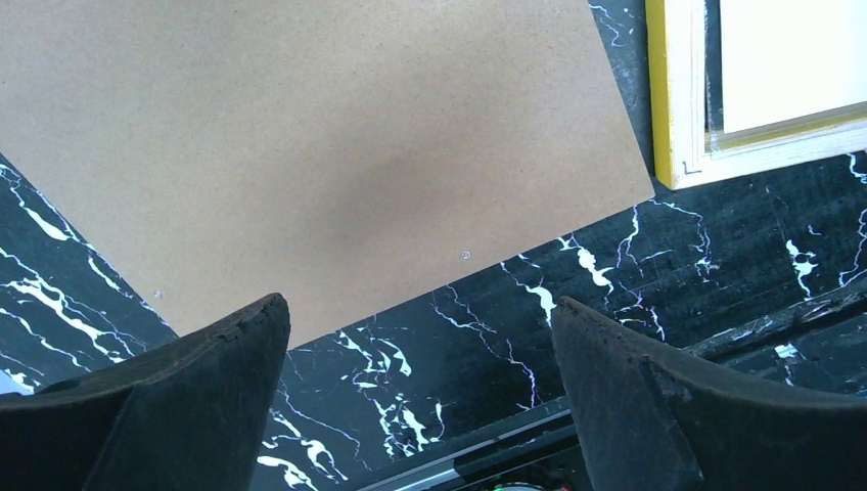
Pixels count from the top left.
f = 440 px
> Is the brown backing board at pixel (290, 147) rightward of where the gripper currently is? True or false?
False
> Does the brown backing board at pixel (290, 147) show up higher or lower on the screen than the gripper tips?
Higher
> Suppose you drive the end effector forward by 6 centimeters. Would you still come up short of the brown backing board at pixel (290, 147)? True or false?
True
